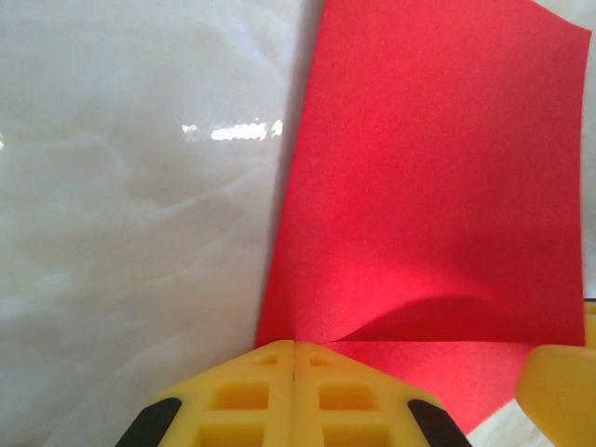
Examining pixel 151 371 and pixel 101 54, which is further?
pixel 151 371

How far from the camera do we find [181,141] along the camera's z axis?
69 millimetres

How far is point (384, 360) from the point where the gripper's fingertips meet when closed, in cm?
3.1

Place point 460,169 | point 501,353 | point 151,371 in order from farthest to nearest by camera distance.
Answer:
point 501,353 > point 460,169 > point 151,371

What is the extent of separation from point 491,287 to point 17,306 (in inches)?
5.11

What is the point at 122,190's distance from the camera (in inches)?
2.65

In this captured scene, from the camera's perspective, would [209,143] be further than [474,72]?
No

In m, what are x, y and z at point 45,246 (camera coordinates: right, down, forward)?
(-0.044, 0.003, 0.064)

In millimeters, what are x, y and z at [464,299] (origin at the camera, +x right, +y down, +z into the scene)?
(55, 23, 117)

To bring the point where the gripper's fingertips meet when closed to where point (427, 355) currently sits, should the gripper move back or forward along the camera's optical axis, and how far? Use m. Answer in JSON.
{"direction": "forward", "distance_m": 0.022}

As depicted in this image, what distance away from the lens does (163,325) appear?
0.258 feet

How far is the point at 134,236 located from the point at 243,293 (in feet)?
0.09

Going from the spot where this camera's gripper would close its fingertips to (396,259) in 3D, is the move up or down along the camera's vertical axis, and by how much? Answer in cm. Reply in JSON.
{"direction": "up", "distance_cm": 2.5}

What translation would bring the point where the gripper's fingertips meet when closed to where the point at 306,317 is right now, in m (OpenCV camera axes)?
(0.003, -0.011, -0.001)

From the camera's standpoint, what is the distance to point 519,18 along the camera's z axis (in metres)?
0.10

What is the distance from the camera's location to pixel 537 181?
4.74 inches

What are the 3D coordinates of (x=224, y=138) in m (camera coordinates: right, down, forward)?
(-0.013, -0.018, 0.073)

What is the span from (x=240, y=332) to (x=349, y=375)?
2.9 cm

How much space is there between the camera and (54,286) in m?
0.07

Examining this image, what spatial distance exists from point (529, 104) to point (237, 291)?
101 millimetres

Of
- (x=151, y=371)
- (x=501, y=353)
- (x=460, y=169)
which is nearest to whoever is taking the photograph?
(x=151, y=371)

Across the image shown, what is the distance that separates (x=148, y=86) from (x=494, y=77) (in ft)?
0.29

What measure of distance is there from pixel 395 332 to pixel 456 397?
0.151ft

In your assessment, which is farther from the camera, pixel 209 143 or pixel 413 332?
pixel 413 332

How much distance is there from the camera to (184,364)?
8.4 centimetres

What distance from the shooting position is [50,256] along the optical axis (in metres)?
0.07

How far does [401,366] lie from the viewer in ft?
0.37
